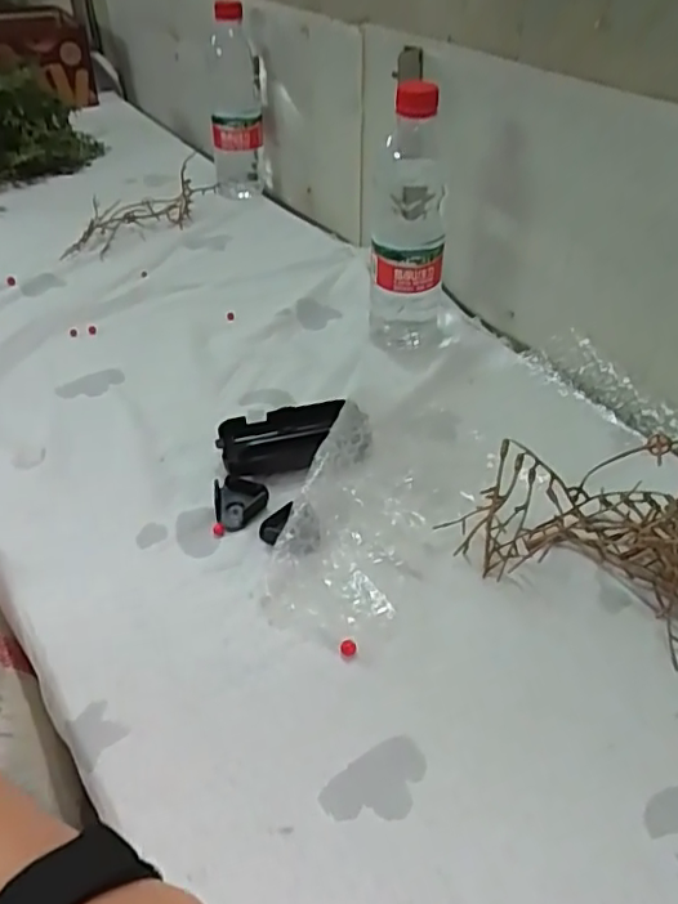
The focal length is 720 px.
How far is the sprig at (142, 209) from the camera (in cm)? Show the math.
Edge pixels: (61, 257), (217, 184)
Real size ≈ 20.3 cm
Apparent size = √((217 − 61)² + (257 − 184)²) = 172 px
Depth = focal length × real size ÷ apparent size = 720 × 20.3 ÷ 172 = 85.0 cm
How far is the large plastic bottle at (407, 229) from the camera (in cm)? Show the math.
Edge pixels: (410, 79), (405, 348)
Real size ≈ 22.4 cm
Apparent size = √((410 − 405)² + (348 − 79)²) = 269 px
Depth = focal length × real size ÷ apparent size = 720 × 22.4 ÷ 269 = 60.0 cm
